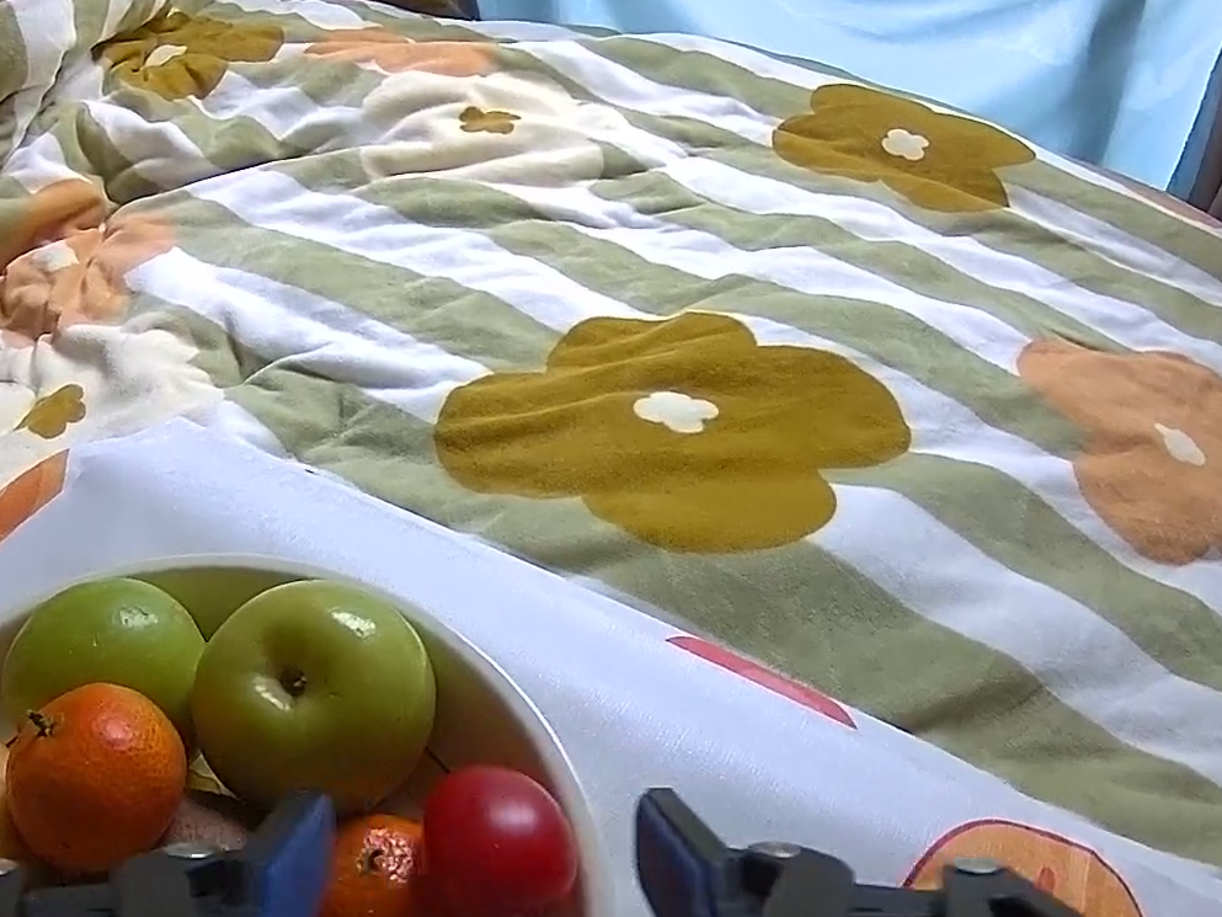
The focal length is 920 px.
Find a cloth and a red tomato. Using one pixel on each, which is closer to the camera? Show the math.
Cloth: at (1031, 848), depth ≈ 20.4 cm
Red tomato: at (501, 844), depth ≈ 16.8 cm
Compare the depths: 16.8 < 20.4
Closer: red tomato
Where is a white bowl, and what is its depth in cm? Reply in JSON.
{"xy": [558, 776], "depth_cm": 18.9}
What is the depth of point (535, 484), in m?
0.542
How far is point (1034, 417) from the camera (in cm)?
55.4
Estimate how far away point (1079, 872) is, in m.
0.198
